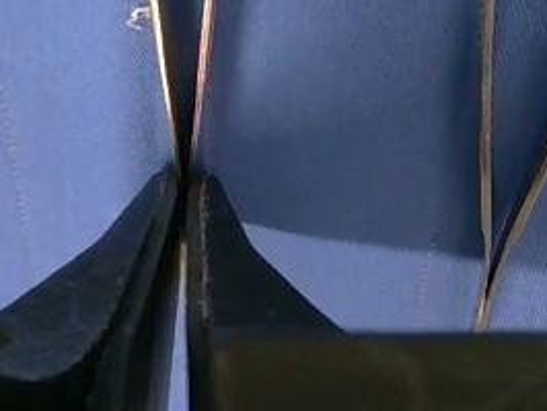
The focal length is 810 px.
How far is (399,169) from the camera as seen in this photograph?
0.454 feet

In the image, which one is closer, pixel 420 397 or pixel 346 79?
pixel 420 397

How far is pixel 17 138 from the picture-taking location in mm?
148

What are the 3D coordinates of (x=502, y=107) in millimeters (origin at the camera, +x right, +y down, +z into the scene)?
(35, -15, 127)

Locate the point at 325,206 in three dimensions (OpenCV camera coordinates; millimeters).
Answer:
(9, 0, 146)

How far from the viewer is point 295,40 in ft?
0.41

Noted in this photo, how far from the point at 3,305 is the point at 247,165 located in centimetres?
7.4

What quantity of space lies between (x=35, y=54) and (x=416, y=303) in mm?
84

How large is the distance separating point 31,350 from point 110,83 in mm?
72

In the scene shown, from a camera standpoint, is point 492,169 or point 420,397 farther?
point 492,169

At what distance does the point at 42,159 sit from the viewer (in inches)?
5.92

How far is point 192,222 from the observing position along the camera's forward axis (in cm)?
13.2

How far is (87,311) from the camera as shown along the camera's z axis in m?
0.09

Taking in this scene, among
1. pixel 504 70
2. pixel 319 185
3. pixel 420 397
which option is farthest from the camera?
pixel 319 185

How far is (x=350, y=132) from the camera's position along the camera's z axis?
0.443ft

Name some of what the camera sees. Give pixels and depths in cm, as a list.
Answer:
- long steel tweezers (194, 120): 13.7 cm

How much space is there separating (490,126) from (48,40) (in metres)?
0.07

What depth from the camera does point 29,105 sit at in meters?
0.14
